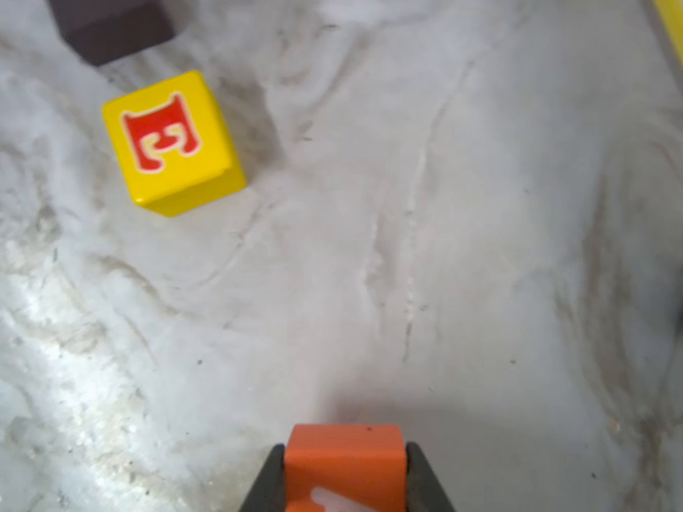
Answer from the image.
(1) I'd like the distance from the camera to point (x=283, y=379). (Unit: cm) Number only.
Solution: 11.2
(2) How far apart are point (x=400, y=183) and point (x=335, y=368) in real space, point to point in cm? Number only.
Solution: 6.2
(3) How distant is point (x=633, y=243) from point (x=229, y=162) in cm? Number only.
Solution: 13.9
(4) Quick one: depth of point (x=229, y=162) in cm? Number only.
Solution: 9.7
(5) What's the camera's distance to point (x=335, y=368) in cm? Number only.
Solution: 11.3
(6) For this image, determine the depth of point (x=633, y=243). (Unit: cm) Number only.
Solution: 12.2
